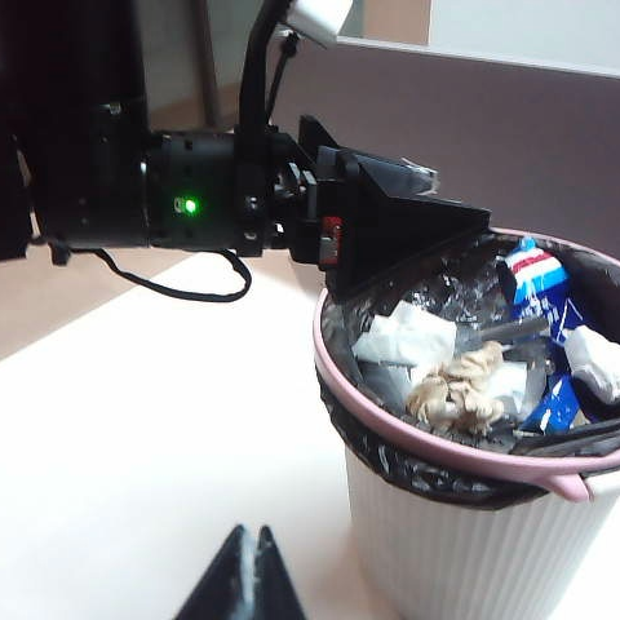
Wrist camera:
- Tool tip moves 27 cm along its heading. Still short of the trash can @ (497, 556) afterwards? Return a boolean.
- False
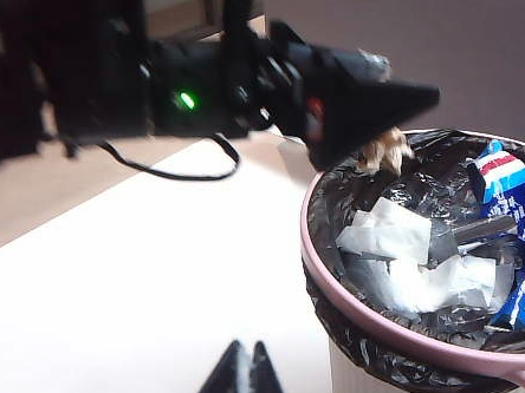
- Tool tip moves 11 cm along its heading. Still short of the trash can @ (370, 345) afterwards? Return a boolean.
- True
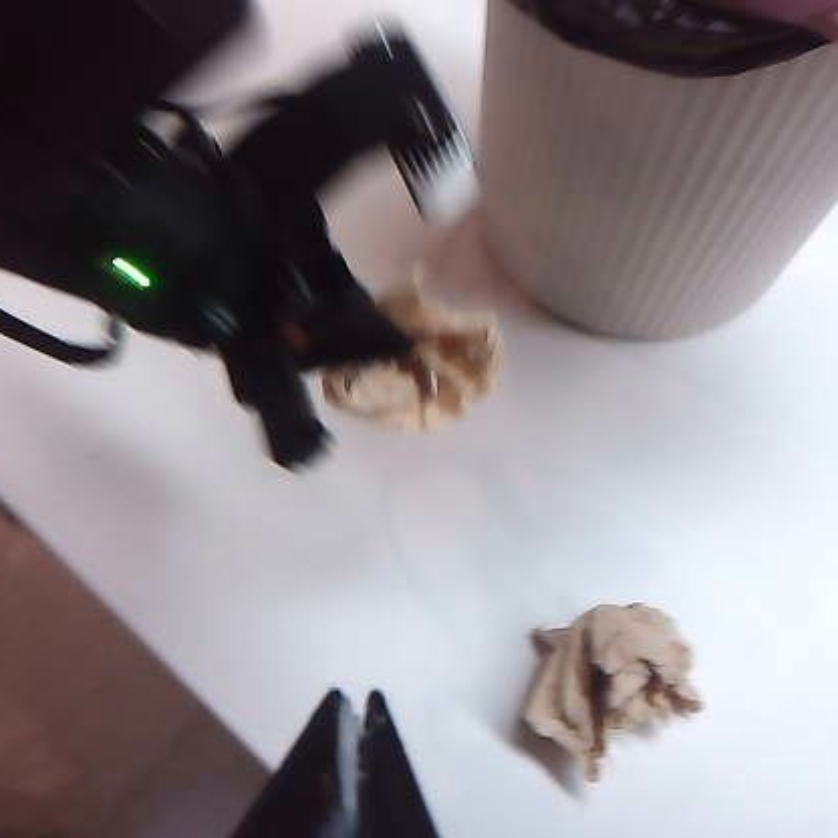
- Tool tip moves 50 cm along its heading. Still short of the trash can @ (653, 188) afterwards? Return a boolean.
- False
